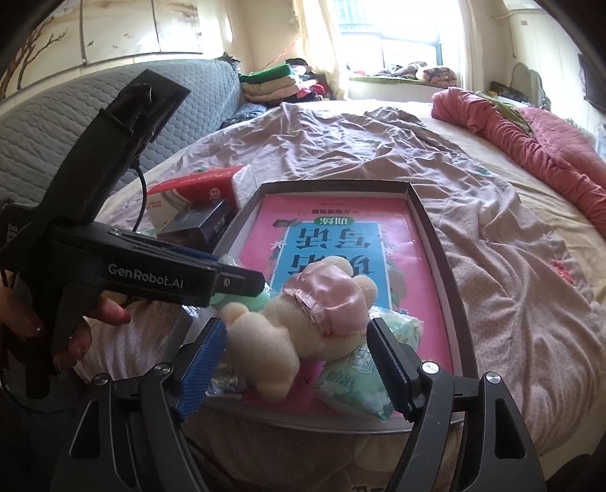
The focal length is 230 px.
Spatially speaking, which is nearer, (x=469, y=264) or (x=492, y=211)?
(x=469, y=264)

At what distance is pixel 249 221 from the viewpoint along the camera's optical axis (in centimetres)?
30.8

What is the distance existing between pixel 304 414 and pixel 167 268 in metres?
0.13

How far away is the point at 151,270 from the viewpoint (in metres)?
0.08

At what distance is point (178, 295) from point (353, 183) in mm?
290

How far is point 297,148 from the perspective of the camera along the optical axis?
556mm

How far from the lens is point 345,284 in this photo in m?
0.14

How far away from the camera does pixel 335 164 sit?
1.488 ft

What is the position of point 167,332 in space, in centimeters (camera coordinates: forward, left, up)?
(20.4, 13.3, -7.5)

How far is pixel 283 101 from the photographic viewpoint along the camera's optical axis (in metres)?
1.60

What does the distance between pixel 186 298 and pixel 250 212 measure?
228 millimetres

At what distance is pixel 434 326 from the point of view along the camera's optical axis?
0.17 m

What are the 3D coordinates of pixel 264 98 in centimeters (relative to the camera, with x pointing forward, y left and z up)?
(158.6, 28.5, 132.1)

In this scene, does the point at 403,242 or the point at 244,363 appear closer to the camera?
the point at 244,363

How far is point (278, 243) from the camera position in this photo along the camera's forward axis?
278 mm

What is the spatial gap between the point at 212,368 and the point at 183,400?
0.03 m

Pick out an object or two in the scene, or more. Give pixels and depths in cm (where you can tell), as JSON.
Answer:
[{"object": "pink bow", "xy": [335, 299], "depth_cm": 13.4}, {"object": "grey padded headboard", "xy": [76, 125]}]

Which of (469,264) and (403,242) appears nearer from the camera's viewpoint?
(469,264)
